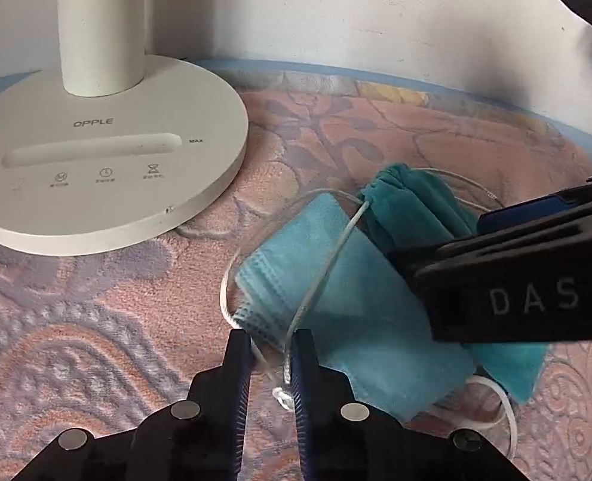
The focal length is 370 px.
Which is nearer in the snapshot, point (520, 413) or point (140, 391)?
point (140, 391)

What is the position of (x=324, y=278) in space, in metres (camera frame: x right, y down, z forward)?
(0.010, 0.014, 0.130)

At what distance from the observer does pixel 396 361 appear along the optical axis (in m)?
0.120

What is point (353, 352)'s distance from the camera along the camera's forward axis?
12.2cm

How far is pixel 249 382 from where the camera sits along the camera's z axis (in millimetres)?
107

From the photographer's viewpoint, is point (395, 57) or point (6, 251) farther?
point (395, 57)

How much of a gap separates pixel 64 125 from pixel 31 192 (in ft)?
0.152

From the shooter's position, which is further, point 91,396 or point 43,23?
point 43,23

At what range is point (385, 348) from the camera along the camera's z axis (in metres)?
0.121

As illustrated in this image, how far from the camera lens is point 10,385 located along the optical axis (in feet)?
0.300

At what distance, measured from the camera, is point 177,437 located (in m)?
0.066

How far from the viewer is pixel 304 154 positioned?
0.609 feet

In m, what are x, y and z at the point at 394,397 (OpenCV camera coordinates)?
(0.035, 0.055, 0.117)

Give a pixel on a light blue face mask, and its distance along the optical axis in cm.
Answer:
[350, 290], 12.8 cm

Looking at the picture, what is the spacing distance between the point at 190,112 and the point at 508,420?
209 millimetres

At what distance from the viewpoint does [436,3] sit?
9.30 inches

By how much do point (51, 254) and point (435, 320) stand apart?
0.129 m

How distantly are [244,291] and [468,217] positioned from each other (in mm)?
112
